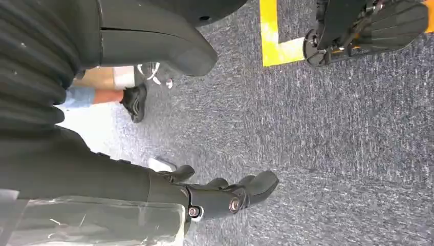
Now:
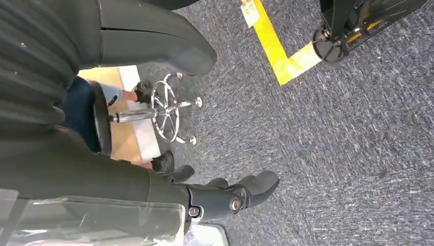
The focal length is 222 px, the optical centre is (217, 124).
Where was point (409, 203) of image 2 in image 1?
[320, 196]
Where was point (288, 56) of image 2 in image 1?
[279, 42]
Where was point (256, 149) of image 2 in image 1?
[223, 114]
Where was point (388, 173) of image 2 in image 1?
[316, 171]
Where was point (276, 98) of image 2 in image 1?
[255, 75]
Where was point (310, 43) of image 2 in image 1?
[302, 38]
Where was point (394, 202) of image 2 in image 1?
[311, 192]
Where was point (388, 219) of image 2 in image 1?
[302, 202]
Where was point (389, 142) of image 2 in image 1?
[326, 148]
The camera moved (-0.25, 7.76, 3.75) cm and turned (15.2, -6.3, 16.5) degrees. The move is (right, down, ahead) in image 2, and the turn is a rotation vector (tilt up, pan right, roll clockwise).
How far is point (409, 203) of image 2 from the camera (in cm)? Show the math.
Match in image 1: (320, 196)
Lens distortion: small
Without the rotation = (320, 196) rotated by (-15.2, 6.3, -16.5) degrees = (395, 231)
Shift in y = 231 − 203 = 28 px
Pixels from centre = 231 − 124 = 107 px
Depth = (focal length × move down − pixels from centre × move ahead) ÷ shift = (222 × 7.76 − 107 × 3.75) ÷ 28 = (1722.72 − 401.25) ÷ 28 = 1321.47 ÷ 28 = 47.2 cm
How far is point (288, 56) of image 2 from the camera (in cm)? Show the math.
Match in image 1: (279, 42)
Lens distortion: small
Without the rotation = (279, 42) rotated by (-15.2, 6.3, -16.5) degrees = (284, 85)
Shift in y = 85 − 56 = 29 px
Pixels from centre = 85 − 124 = -39 px
Depth = (focal length × move down − pixels from centre × move ahead) ÷ shift = (222 × 7.76 − (-39) × 3.75) ÷ 29 = (1722.72 − (-146.25)) ÷ 29 = 1868.97 ÷ 29 = 64.4 cm
